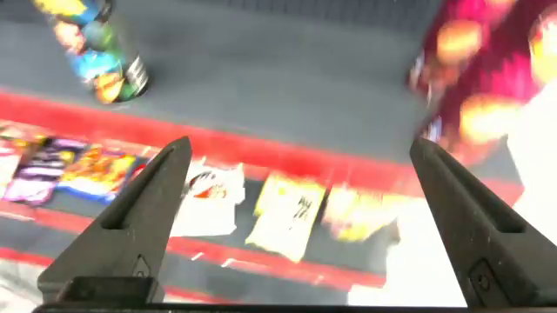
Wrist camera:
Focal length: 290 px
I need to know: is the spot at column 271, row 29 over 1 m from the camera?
nope
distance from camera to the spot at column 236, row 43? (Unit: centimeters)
44.3 cm
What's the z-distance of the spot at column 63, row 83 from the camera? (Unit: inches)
14.1 in
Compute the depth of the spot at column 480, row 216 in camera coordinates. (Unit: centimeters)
8.3 cm
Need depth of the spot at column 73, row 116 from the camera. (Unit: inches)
13.1 in
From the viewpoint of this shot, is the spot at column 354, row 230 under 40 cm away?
nope
